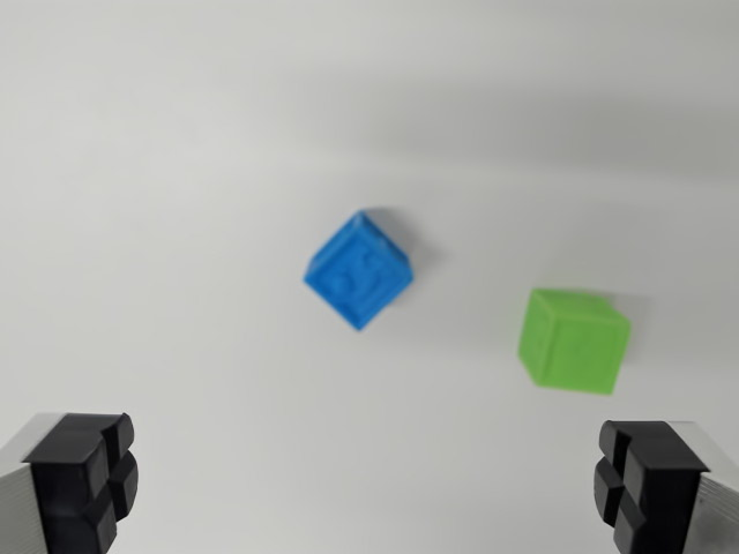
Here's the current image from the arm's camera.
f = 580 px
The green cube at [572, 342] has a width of 8 centimeters.
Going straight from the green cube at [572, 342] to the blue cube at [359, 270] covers 15 centimeters.
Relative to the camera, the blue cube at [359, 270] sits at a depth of 39 centimeters.
